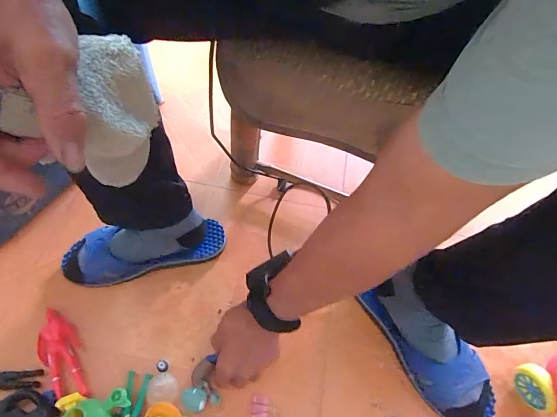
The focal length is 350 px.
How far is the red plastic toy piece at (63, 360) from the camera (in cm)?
51.1
